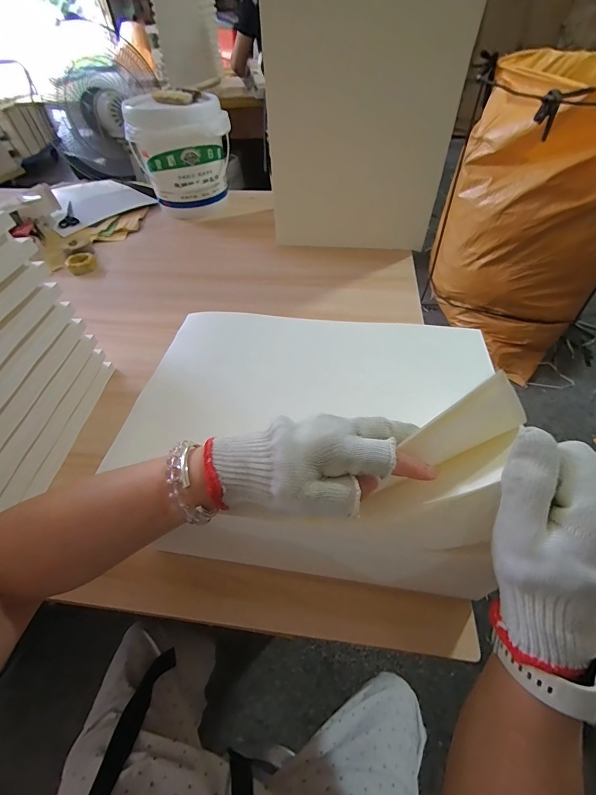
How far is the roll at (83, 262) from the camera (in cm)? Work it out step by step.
Edge pixels: (65, 264), (97, 264)
Actual size parallel to the image plane ≈ 8.1 cm
Apparent size = 97 - 65 = 32 px
Focal length ≈ 340 px
Depth = focal length × actual size / apparent size = 340 × 8.1 / 32 = 86.1 cm
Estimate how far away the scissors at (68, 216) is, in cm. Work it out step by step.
Edge pixels: (68, 201), (68, 227)
Actual size parallel to the image plane ≈ 7.7 cm
Apparent size = 227 - 201 = 26 px
Depth = focal length × actual size / apparent size = 340 × 7.7 / 26 = 100.7 cm
